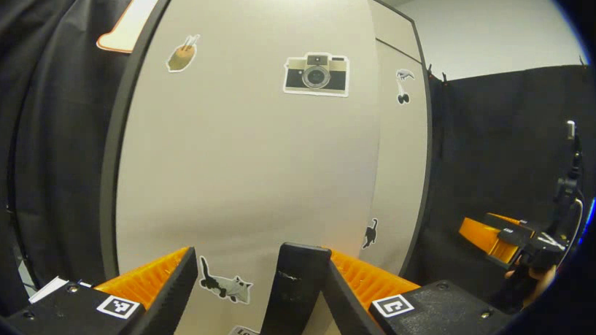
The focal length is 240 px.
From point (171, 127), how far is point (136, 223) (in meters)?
0.110

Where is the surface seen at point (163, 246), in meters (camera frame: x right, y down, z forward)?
(-0.111, 0.081, 0.167)

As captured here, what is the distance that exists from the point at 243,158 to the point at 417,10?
225.3 cm

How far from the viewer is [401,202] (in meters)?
0.346

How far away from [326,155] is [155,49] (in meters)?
0.212

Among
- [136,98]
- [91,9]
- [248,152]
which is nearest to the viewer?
[248,152]

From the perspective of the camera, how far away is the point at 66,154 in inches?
14.06

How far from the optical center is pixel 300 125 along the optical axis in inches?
5.93

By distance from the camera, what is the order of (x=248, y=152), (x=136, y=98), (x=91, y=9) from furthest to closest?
(x=91, y=9), (x=136, y=98), (x=248, y=152)

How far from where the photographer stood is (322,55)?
150 millimetres

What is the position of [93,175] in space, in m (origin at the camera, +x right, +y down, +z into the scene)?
(-0.488, 0.036, 0.406)

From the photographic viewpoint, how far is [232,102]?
16.1 cm

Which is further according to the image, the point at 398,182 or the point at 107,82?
the point at 107,82

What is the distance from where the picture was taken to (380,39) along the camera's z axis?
353 millimetres

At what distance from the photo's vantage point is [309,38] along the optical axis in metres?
0.152

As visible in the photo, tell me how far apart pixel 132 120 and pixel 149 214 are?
0.105 metres

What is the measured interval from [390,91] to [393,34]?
174 mm

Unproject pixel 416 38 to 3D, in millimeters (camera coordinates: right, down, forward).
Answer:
(292, -318, 407)

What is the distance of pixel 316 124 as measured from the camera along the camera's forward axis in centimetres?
14.9

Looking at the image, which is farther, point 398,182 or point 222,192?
point 398,182

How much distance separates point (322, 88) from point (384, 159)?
211 millimetres

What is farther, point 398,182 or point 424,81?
point 424,81

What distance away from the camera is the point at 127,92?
0.178 meters
